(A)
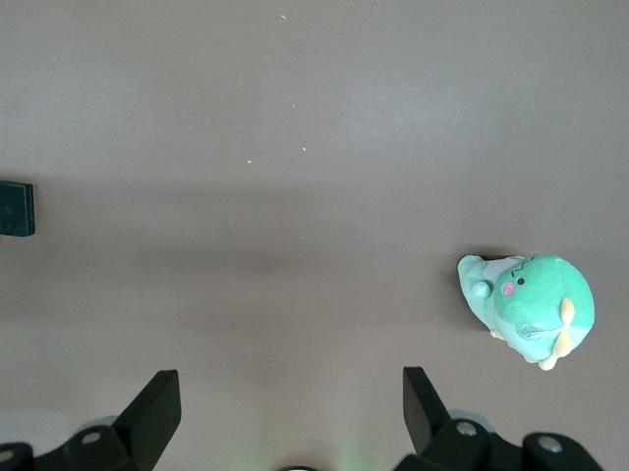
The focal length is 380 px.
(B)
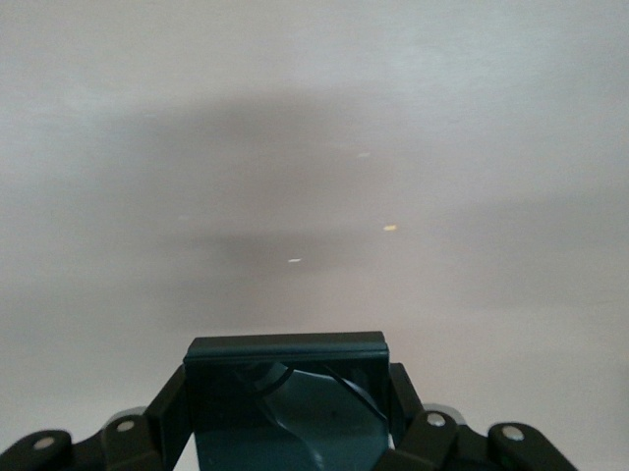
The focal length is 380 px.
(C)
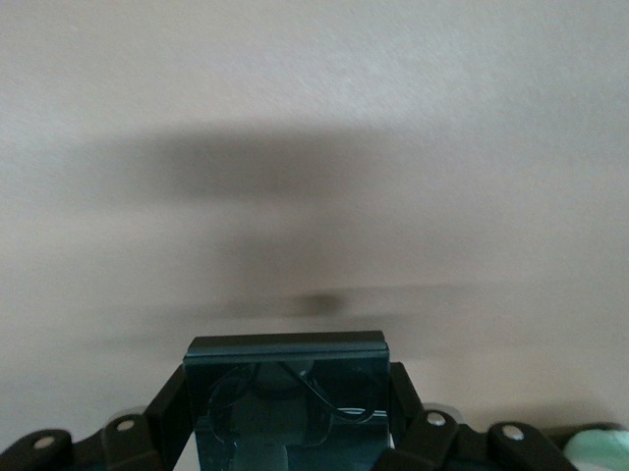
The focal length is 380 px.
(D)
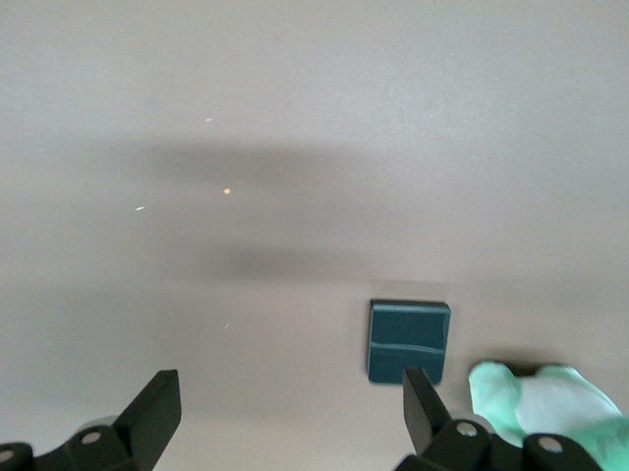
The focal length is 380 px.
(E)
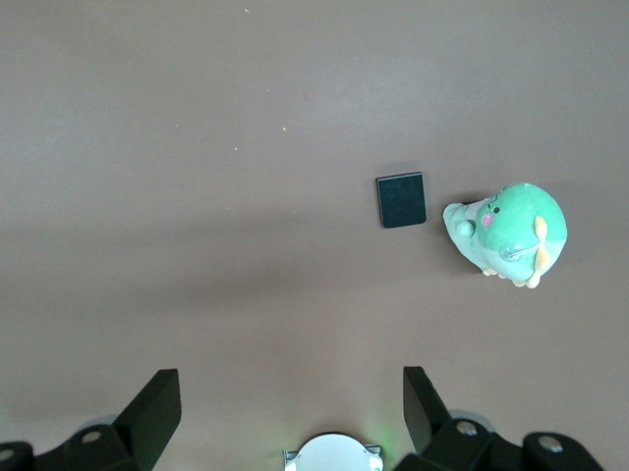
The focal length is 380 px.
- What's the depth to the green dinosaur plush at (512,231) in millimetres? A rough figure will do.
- About 458 millimetres.
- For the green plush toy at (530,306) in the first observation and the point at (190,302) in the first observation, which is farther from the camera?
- The point at (190,302) in the first observation.
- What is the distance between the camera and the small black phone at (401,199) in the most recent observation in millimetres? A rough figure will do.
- About 610 millimetres.
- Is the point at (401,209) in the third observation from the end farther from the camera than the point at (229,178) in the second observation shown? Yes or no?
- No.
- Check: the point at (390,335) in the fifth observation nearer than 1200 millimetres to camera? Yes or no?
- Yes.
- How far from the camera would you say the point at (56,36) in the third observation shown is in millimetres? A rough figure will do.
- About 150 millimetres.
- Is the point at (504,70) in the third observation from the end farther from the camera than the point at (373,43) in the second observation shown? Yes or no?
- No.
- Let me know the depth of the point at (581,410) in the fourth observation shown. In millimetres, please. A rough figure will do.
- About 274 millimetres.
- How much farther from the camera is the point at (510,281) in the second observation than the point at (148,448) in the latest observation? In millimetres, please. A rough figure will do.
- 190 millimetres.
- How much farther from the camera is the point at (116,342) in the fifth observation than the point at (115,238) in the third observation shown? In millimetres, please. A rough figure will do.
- 506 millimetres.
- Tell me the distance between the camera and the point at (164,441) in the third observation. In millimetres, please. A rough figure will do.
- About 119 millimetres.
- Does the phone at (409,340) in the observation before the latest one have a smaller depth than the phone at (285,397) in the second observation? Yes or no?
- No.
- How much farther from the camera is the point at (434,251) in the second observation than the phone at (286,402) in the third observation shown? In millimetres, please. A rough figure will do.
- 174 millimetres.
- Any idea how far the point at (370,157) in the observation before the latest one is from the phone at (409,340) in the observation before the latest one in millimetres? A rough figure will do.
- About 170 millimetres.
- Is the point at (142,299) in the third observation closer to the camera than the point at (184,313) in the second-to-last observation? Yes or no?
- Yes.
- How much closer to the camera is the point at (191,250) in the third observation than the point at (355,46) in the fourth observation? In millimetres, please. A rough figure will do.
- 120 millimetres.
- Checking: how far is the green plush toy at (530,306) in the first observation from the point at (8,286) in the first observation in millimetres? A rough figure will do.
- About 777 millimetres.
